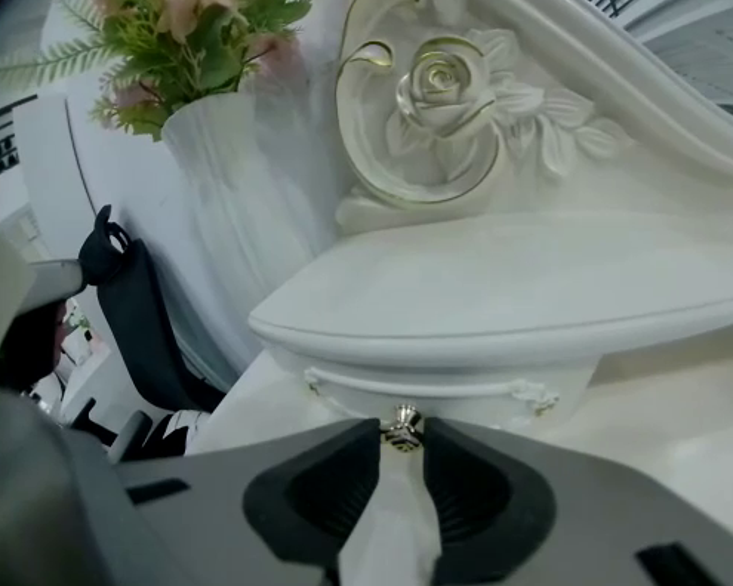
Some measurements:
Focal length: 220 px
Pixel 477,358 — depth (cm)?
6.5 centimetres

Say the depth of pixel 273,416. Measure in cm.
17.8 centimetres

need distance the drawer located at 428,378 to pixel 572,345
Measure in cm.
6.1 centimetres

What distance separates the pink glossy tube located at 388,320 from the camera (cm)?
not in view

